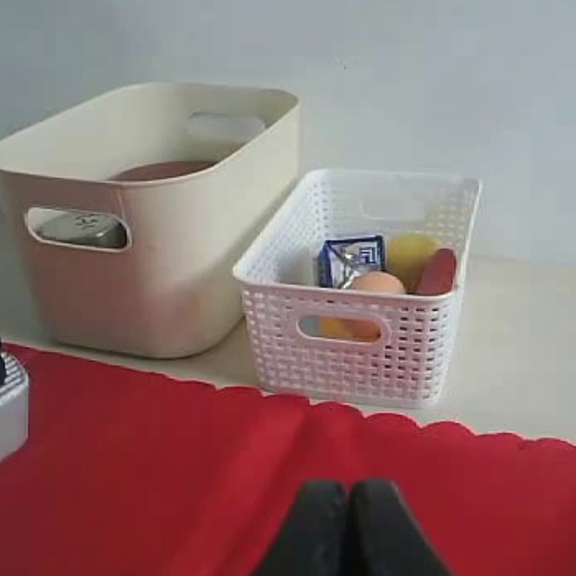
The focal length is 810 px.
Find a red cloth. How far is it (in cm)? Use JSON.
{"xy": [478, 527], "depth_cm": 43.5}
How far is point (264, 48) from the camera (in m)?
0.700
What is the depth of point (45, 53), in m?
0.769
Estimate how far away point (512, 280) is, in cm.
69.1
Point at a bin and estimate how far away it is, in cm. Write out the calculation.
Pixel: (150, 262)
Opposite edges: (7, 220), (265, 220)
Apparent size = 265 - 7 = 258 px
Physical size ≈ 18.3 cm
Distance from the camera = focal length * physical size / apparent size = 810 * 18.3 / 258 = 57.5 cm
